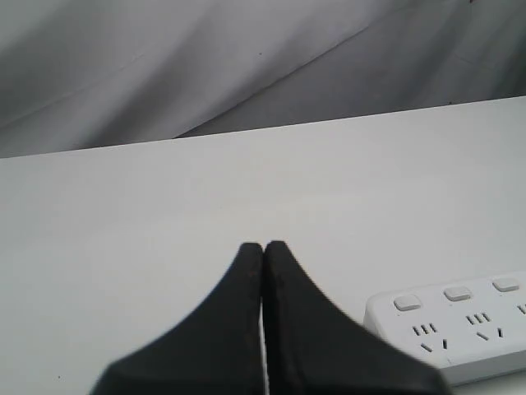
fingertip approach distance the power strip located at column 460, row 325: 5.1 inches
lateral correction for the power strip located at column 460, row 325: Right
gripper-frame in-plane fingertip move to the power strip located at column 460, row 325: Right 5.4 inches / down 4.8 inches
